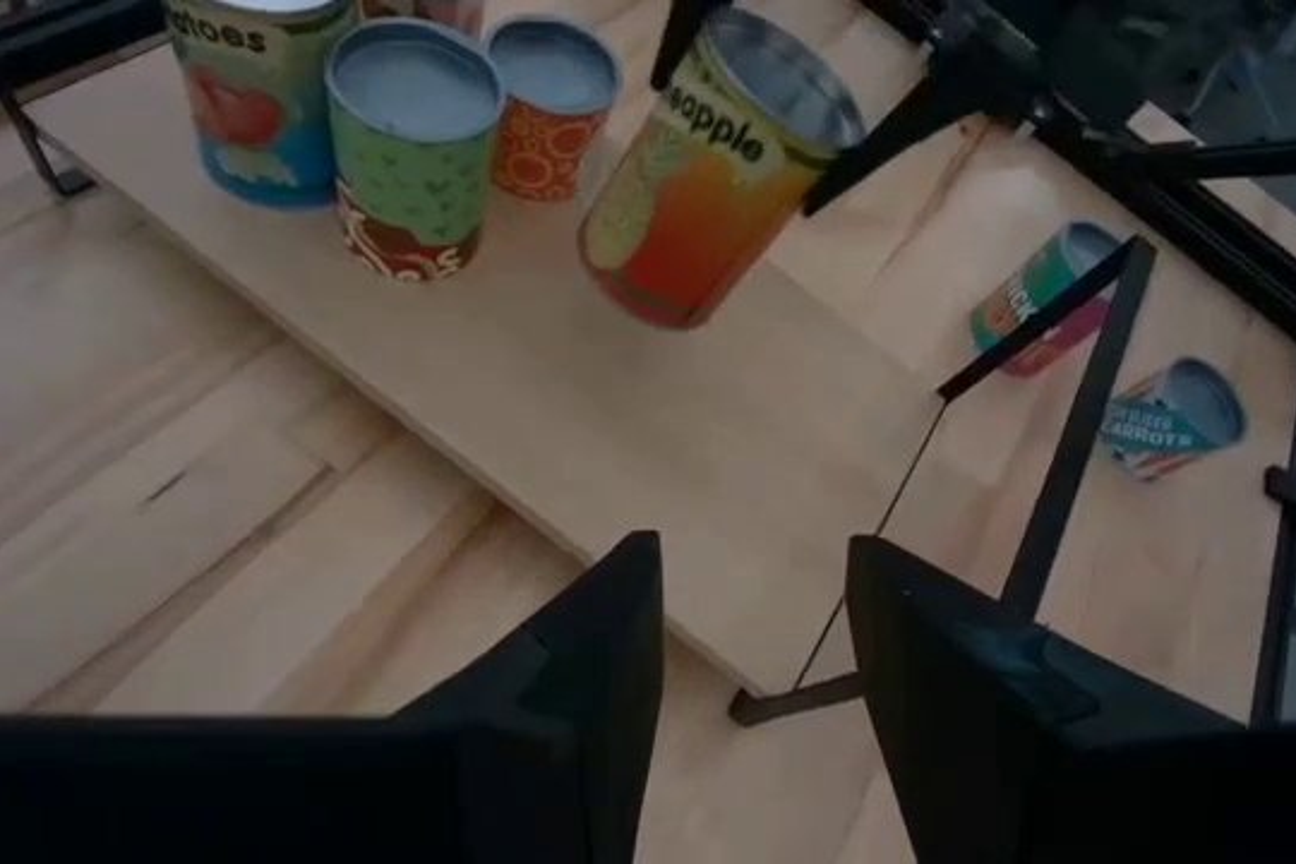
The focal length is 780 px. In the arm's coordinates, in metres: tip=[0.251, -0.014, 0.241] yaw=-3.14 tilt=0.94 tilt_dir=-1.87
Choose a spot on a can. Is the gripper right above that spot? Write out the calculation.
Can: at (750, 128)
Where the gripper would land: (488, 782)
Gap right in the picture ≈ 0.027 m
Gap up in the picture ≈ 0.170 m
Picture right, in the arm's axes = (cos(yaw), sin(yaw)) = (cos(-3.14), sin(-3.14)) = (-1.000, -0.002)
Picture up, in the arm's axes = (-sin(yaw), cos(yaw)) = (0.002, -1.000)
Move = gap right · picture right + gap up · picture up = 0.027 · (-1.000, -0.002) + 0.170 · (0.002, -1.000) = (-0.027, -0.170) m
New position = tip + move = (0.251, -0.014) + (-0.027, -0.170) = (0.224, -0.184) m
Distance to move = √((-0.027)² + (-0.170)²) = 0.172 m
Lined up (within 0.02 m)? 0.172 ≥ 0.02, so no
